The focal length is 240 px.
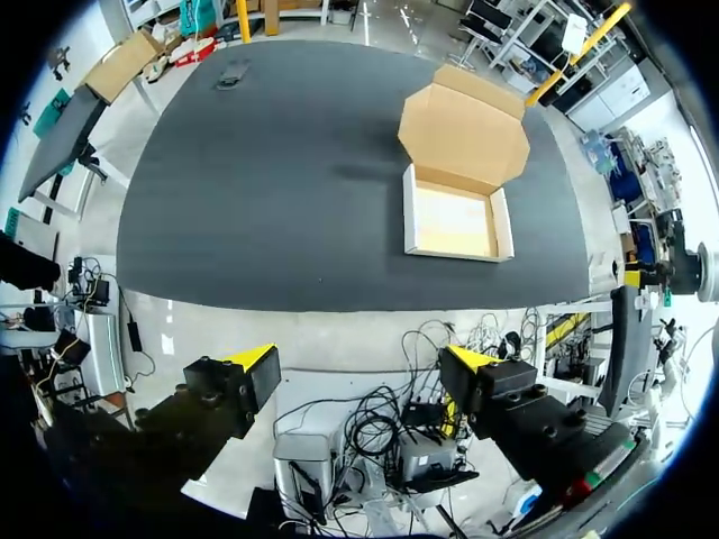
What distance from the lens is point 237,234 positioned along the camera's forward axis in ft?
1.050

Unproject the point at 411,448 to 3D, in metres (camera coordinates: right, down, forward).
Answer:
(0.213, 0.788, 0.766)

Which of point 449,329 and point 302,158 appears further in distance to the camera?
point 449,329

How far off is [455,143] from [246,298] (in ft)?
1.312

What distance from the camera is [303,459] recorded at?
2.096ft

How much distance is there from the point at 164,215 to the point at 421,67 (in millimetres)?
696

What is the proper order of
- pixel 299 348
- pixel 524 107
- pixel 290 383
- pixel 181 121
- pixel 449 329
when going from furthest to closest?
pixel 449 329
pixel 299 348
pixel 290 383
pixel 181 121
pixel 524 107

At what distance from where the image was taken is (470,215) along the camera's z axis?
15.54 inches

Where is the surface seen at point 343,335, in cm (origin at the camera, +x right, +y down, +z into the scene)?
(-8.4, 32.9, 105.4)

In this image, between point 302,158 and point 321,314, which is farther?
point 321,314

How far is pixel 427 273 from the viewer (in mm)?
362

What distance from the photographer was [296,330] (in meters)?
1.025

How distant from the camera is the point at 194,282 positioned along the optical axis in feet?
0.971

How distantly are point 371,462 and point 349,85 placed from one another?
137.3 cm

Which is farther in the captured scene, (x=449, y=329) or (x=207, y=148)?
(x=449, y=329)

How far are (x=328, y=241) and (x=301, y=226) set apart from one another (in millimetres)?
47

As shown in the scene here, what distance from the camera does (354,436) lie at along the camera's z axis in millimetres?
842

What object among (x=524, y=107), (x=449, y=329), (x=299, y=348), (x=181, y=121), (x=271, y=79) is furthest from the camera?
(x=449, y=329)

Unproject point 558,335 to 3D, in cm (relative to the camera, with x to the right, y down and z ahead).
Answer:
(151.1, 55.0, 128.6)

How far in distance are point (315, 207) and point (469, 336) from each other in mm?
1143

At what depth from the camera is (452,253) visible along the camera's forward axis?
1.158ft

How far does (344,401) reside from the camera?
906 millimetres

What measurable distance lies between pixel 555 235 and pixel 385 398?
912 mm
